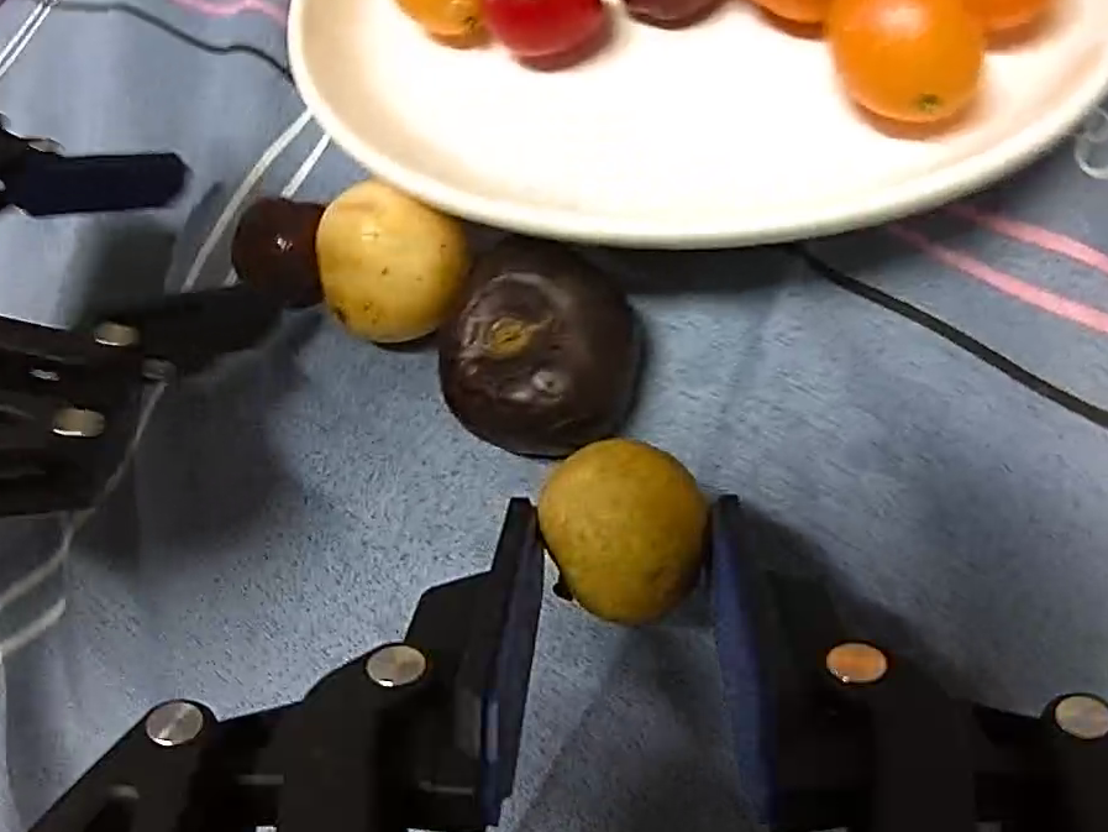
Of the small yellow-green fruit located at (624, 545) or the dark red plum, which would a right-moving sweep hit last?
The small yellow-green fruit
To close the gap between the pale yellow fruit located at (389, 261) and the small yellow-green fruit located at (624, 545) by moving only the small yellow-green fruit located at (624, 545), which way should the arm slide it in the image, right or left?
Left
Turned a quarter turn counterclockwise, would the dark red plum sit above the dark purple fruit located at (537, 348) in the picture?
No
